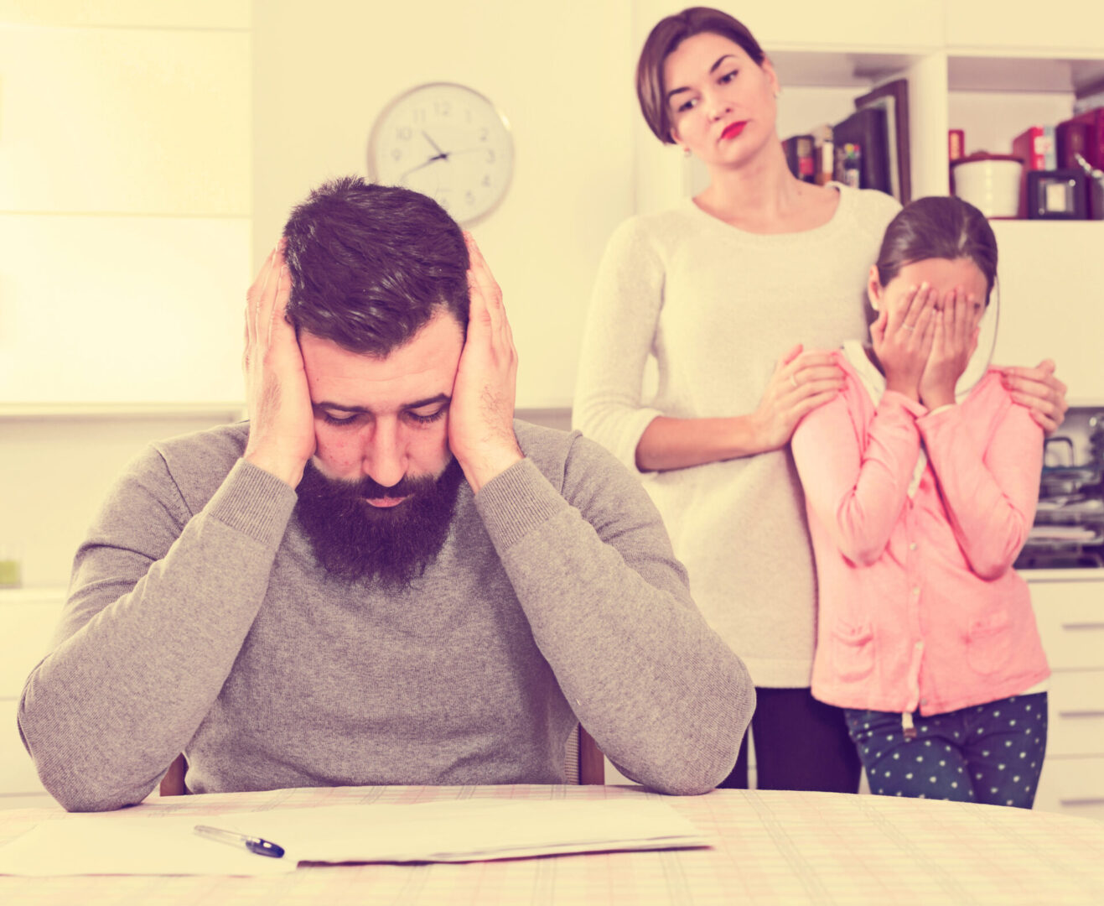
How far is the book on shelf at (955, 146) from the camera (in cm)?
244.5
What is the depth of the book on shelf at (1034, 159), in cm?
247.3
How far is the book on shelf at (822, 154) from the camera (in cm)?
232.6
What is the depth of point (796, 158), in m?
2.328
